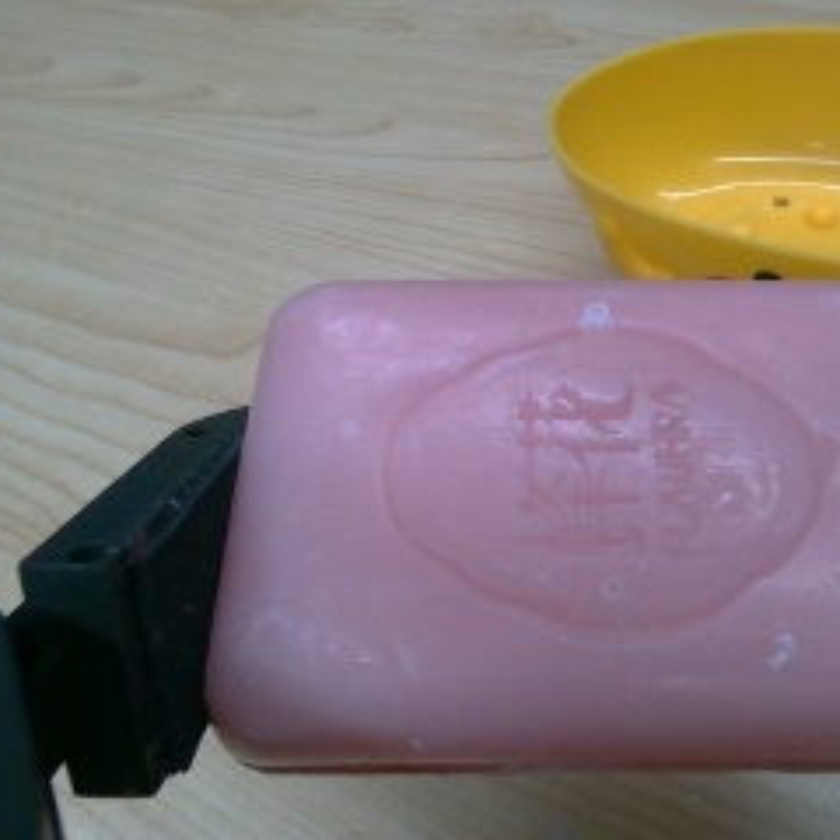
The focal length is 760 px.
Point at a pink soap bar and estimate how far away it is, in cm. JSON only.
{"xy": [603, 551], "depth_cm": 7.0}
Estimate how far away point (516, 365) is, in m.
0.078
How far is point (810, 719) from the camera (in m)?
0.066
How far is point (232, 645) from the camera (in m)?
0.069
